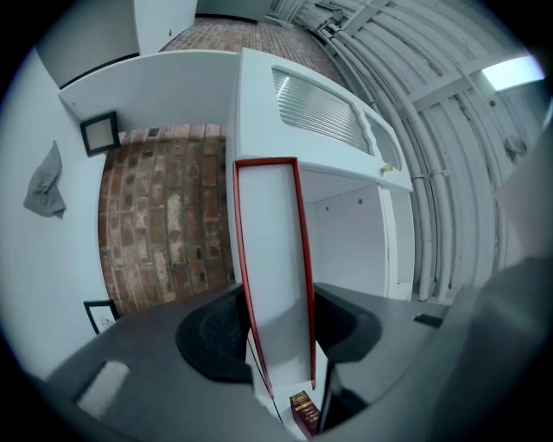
Input: Can you measure the spot at pixel (x=273, y=337) to the spot at pixel (x=346, y=179) in cm? Answer in a sentence.
Output: The spot at pixel (x=273, y=337) and the spot at pixel (x=346, y=179) are 27.0 centimetres apart.
Input: Can you measure the spot at pixel (x=338, y=281) to the spot at pixel (x=210, y=280) in cm? Answer in a sentence.
Output: The spot at pixel (x=338, y=281) and the spot at pixel (x=210, y=280) are 43.0 centimetres apart.
Input: Can you measure the spot at pixel (x=219, y=103) to the spot at pixel (x=391, y=230) in cm? Answer in a sentence.
Output: The spot at pixel (x=219, y=103) and the spot at pixel (x=391, y=230) are 58.9 centimetres apart.
Input: Report the depth value at the spot at pixel (x=178, y=129). (in cm) Answer in a sentence.
Output: The distance from the camera to the spot at pixel (x=178, y=129) is 36.5 centimetres.
Input: Depth check: is the spot at pixel (x=273, y=337) in front of the spot at pixel (x=210, y=280) from the camera's point of view? (Y/N)
Output: Y
Input: Compute the depth of the spot at pixel (x=338, y=281) in camera coordinates. (in cm) Answer in a sentence.
Output: Measured from the camera, the spot at pixel (x=338, y=281) is 40.5 centimetres away.
